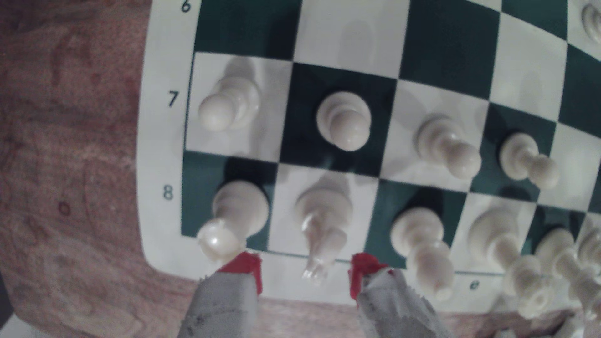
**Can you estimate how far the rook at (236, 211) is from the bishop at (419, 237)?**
Just about 2.6 inches.

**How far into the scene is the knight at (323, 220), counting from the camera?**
Close to 5.0 inches.

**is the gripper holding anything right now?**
Doesn't look like it

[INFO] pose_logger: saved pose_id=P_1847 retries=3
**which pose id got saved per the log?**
P_1847

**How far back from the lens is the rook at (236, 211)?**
Somewhere near 5.1 inches.

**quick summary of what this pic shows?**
A wrist-camera view of white chess pieces set up on a green and white board on a wooden surface, with red-tipped gripper fingers at the bottom edge.

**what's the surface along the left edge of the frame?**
It's a reddish-brown wooden surface with visible grain.

